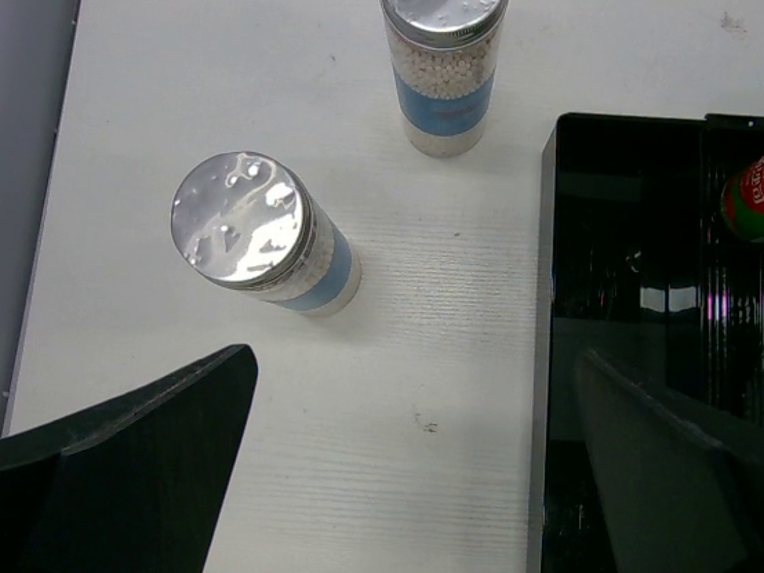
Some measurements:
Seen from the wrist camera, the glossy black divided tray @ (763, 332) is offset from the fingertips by twenty-two centimetres right.
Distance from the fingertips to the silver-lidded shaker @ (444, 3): sixteen centimetres.
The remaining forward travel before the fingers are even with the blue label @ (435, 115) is twenty centimetres.
